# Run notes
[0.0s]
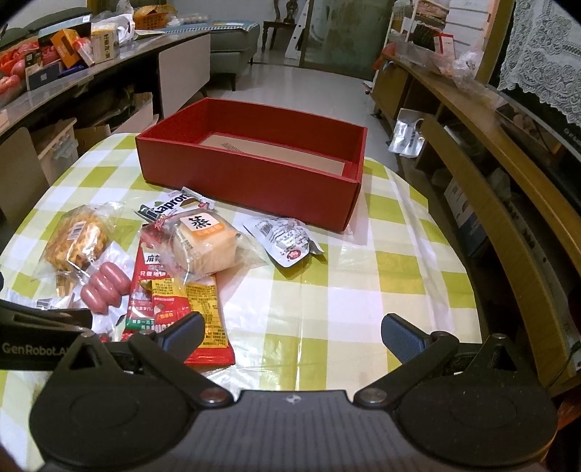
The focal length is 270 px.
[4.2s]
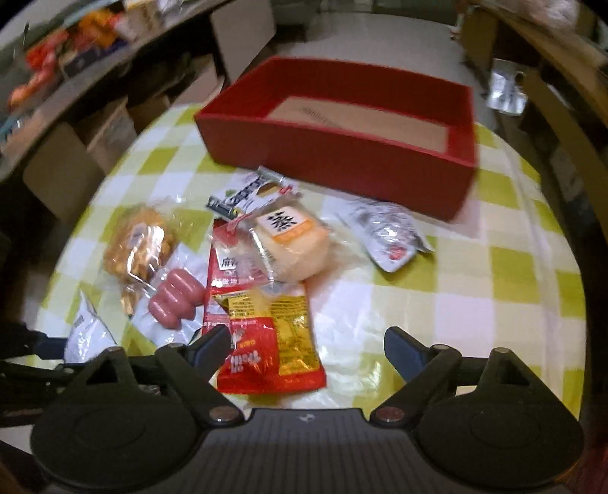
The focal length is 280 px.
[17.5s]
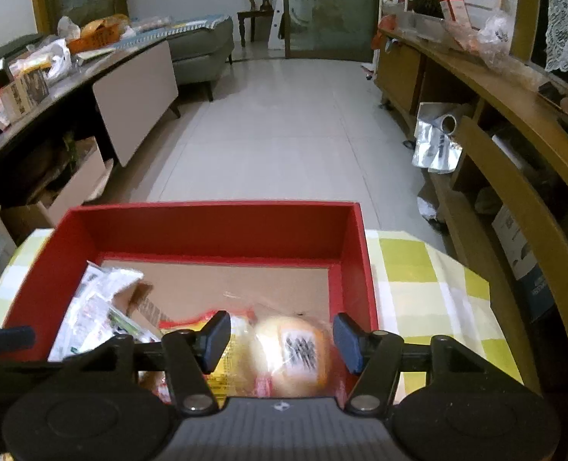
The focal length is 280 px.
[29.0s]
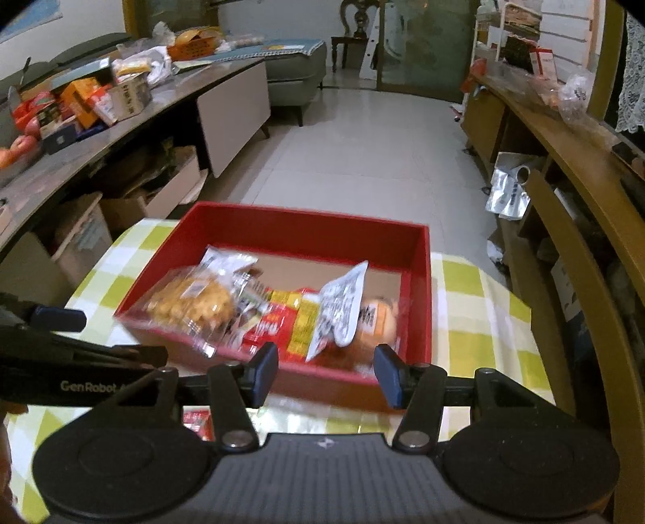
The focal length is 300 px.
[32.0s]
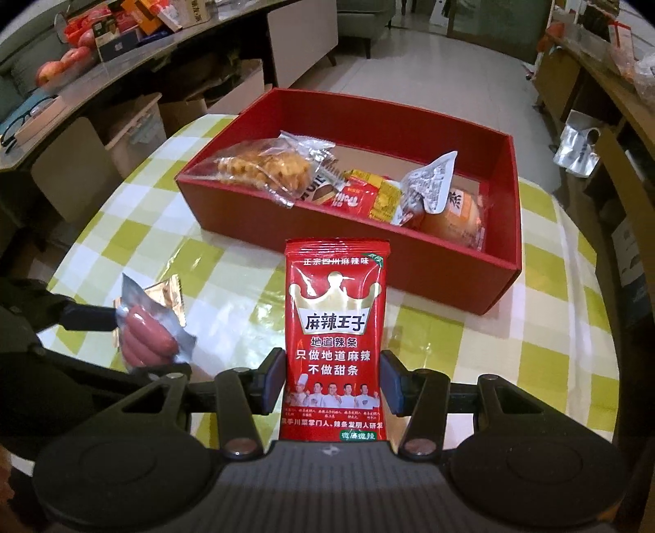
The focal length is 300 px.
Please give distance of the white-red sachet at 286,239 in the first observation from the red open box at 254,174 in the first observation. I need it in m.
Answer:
about 0.080 m
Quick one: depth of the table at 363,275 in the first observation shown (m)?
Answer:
about 0.280 m
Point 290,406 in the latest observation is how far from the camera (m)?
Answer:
about 0.140 m
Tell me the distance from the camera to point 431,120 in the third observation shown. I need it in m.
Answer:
about 0.680 m
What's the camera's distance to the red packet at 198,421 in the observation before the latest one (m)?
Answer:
about 0.233 m
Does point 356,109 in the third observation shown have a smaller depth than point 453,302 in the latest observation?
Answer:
nope
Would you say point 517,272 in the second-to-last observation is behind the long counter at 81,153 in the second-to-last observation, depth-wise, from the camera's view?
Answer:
yep
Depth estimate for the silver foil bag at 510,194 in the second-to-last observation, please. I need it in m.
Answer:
about 0.683 m
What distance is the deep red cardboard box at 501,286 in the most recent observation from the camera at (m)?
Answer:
about 0.193 m
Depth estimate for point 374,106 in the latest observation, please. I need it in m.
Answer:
about 0.297 m
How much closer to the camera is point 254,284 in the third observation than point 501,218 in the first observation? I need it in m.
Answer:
0.108 m
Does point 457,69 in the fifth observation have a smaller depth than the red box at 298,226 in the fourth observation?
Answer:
nope
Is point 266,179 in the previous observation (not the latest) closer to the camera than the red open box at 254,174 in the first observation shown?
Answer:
nope
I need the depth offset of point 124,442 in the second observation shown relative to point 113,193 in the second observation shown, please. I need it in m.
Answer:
about -0.297 m
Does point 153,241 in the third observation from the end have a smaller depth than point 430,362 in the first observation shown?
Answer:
nope
